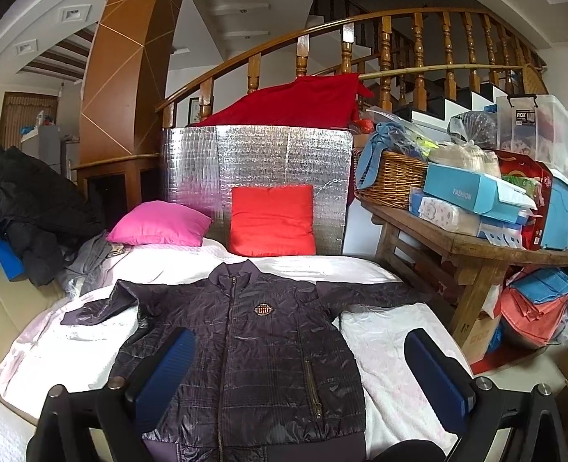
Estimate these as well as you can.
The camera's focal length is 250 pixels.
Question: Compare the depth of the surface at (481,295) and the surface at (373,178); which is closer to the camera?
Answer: surface at (481,295)

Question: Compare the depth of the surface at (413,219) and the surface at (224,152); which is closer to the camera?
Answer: surface at (413,219)

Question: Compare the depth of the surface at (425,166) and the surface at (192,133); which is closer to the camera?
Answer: surface at (425,166)

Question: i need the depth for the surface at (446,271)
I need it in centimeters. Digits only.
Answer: 87.2

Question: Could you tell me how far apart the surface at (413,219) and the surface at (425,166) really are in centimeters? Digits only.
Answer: 23.7

